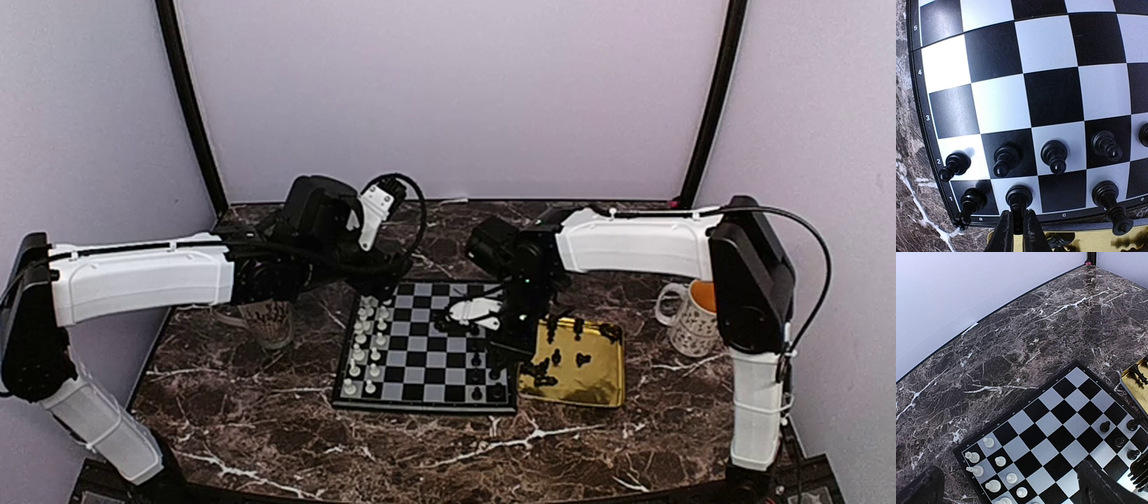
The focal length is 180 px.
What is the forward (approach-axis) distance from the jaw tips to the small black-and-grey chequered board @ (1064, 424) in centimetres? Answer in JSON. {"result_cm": 15.6}
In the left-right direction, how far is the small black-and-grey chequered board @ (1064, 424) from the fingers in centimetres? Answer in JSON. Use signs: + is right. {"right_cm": 8.7}
